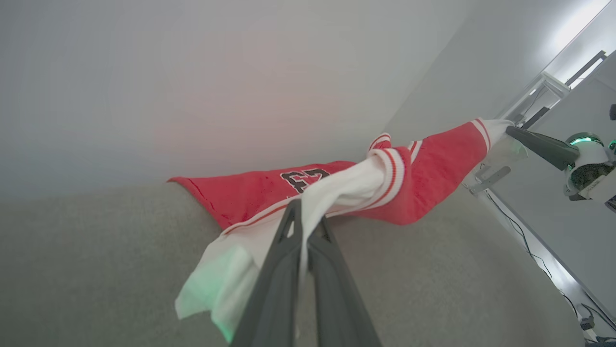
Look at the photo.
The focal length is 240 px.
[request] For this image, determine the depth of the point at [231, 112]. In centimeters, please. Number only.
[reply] 38.5
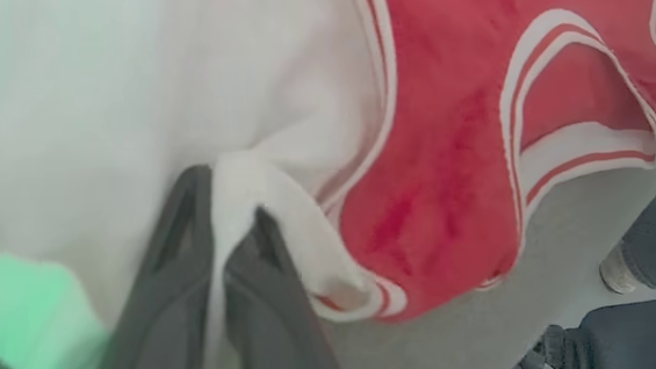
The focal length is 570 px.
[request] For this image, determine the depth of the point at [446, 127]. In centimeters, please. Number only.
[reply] 16.9
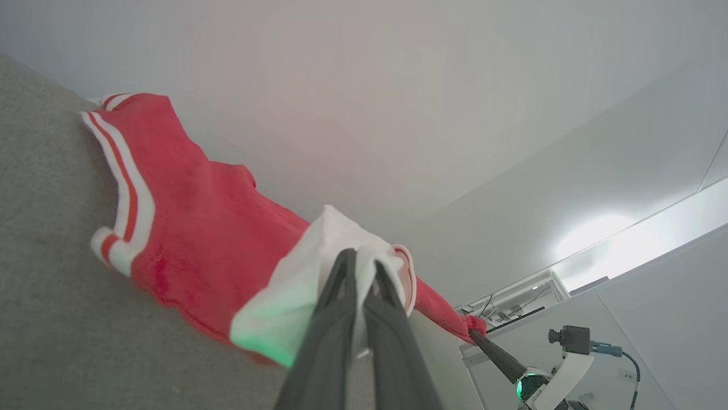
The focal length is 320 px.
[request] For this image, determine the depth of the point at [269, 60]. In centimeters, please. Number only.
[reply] 35.1
